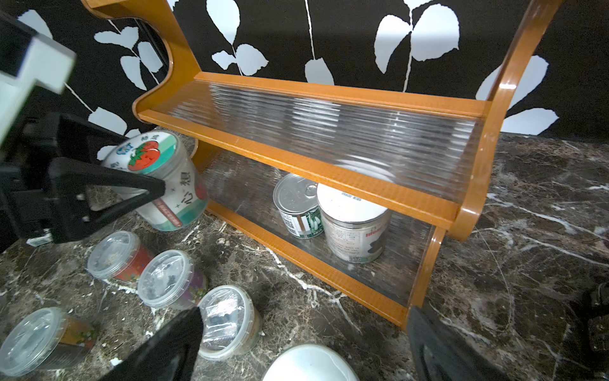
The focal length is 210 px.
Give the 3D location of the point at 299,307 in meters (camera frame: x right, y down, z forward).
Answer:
(-0.003, 0.139, 0.285)

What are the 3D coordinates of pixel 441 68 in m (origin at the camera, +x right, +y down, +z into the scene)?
(0.253, -0.215, 0.385)

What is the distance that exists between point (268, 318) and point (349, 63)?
1.551 ft

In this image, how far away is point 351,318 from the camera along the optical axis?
0.265 m

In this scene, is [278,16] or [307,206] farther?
[278,16]

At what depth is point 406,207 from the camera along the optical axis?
0.160m

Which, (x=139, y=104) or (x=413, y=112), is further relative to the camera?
(x=139, y=104)

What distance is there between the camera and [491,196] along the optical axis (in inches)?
12.58

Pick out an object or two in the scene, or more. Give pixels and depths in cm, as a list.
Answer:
- silver pull-tab tin can (296, 211): 28.0 cm
- white-lidded pale-labelled jar (352, 228): 21.9 cm

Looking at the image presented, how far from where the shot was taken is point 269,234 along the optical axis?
33.5cm

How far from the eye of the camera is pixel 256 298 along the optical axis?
30.4cm

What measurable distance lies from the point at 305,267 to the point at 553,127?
1.559 feet

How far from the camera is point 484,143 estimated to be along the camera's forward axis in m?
0.160

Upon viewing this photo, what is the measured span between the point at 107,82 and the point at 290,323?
2.555 ft

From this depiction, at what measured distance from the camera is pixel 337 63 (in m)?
0.467

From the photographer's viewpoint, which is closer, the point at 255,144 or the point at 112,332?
the point at 255,144

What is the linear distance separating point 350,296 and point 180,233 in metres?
0.326

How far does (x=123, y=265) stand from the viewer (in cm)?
31.3
